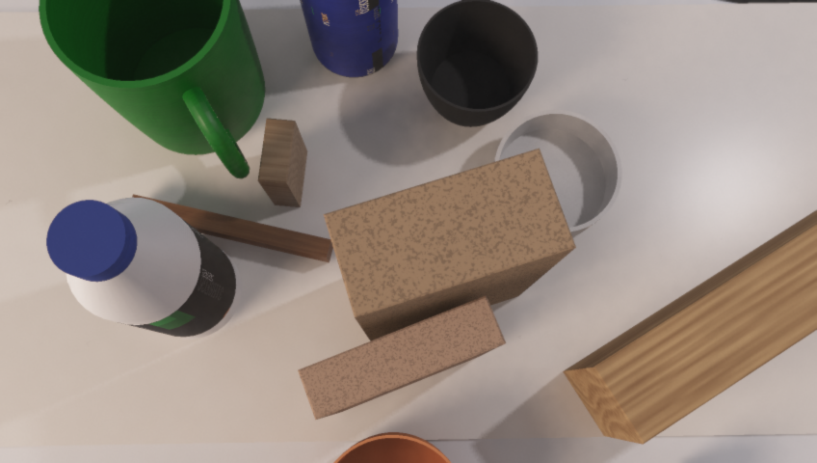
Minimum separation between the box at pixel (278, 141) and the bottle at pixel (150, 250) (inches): 1.5
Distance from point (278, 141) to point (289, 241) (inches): 2.3
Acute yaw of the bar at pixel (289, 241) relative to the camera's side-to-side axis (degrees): 13
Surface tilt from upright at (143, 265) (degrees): 26
